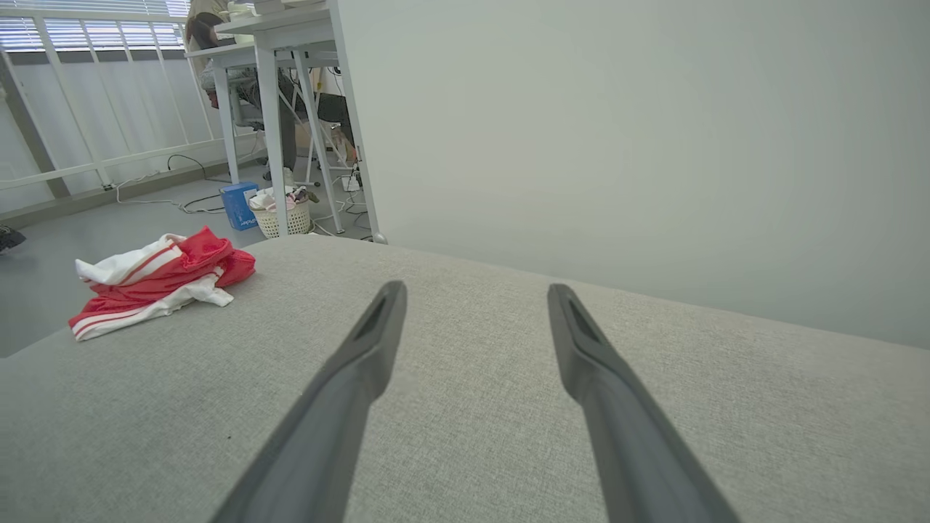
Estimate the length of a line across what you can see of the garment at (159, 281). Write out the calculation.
Physical size ~ 8.1 cm
Edge pixels: (150, 244), (167, 314)
Size in pixels = sqrt((167 - 150)**2 + (314 - 244)**2) = 72 px
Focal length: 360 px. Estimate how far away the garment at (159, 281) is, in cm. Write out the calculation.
Depth = focal length * physical size / size in pixels = 360 * 8.1 / 72 = 40.5 cm
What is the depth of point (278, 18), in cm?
84.6
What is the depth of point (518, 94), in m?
0.562
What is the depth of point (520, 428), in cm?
23.8
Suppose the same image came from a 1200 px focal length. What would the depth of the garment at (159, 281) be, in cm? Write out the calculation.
Depth = focal length * physical size / size in pixels = 1200 * 8.1 / 72 = 135.0 cm
